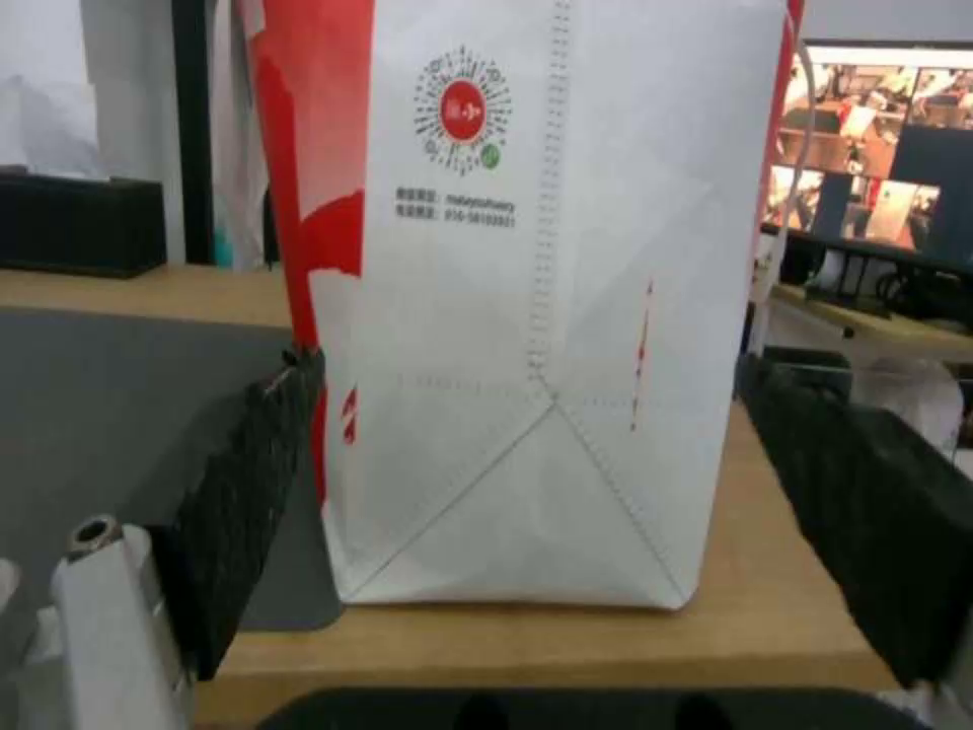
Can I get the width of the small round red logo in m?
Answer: The small round red logo is roughly 0.021 m across.
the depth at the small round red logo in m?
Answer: In camera coordinates, the small round red logo has a depth of 0.226 m.
